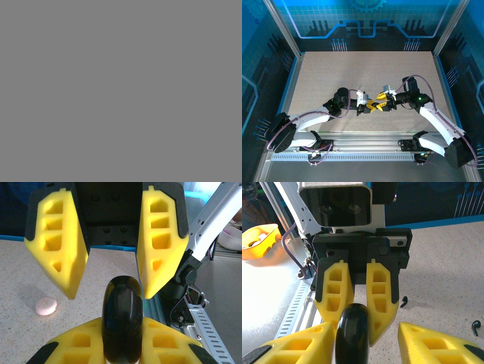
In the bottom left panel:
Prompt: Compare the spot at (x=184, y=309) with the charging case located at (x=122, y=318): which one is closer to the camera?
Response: The charging case located at (x=122, y=318) is nearer.

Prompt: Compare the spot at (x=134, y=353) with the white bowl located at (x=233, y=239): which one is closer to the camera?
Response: The spot at (x=134, y=353) is nearer.

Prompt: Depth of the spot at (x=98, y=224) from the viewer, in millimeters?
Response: About 132 millimeters.

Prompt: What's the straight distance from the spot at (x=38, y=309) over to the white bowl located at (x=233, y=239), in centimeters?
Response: approx 78.4 centimeters

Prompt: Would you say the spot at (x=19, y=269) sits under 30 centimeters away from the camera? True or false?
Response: False.

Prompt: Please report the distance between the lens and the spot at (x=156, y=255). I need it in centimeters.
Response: It's about 7.7 centimeters away.

